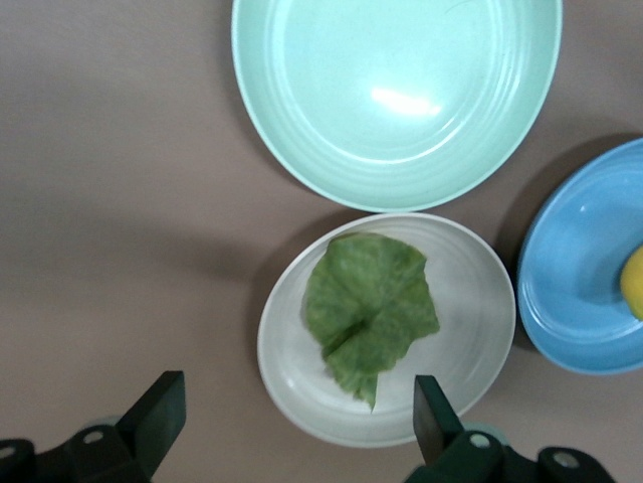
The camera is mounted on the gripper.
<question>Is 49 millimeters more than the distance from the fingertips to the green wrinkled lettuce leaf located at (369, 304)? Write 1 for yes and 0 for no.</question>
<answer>0</answer>
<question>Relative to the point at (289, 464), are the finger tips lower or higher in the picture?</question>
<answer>In the picture, the finger tips appear higher than the point at (289, 464).</answer>
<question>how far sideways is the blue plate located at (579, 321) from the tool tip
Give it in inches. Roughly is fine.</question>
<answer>Should be 9 inches right.</answer>
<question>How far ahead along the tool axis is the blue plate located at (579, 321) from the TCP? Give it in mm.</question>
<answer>Roughly 169 millimeters.</answer>
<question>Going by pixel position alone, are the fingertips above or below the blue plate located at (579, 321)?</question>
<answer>In the image, the fingertips are below the blue plate located at (579, 321).</answer>
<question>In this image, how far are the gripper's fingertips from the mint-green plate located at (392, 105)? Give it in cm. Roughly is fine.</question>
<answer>Something like 19 centimeters.</answer>
